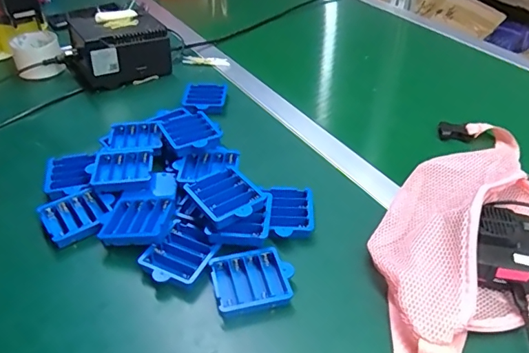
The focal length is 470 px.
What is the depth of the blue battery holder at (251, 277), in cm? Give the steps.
Endpoints: (213, 287), (293, 271)
Physical span ≈ 8.0 cm
Span in pixels = √((293 - 213)² + (287 - 271)²) = 82 px
Distance = focal length · physical span / span in pixels = 470 · 8.0 / 82 = 45.9 cm
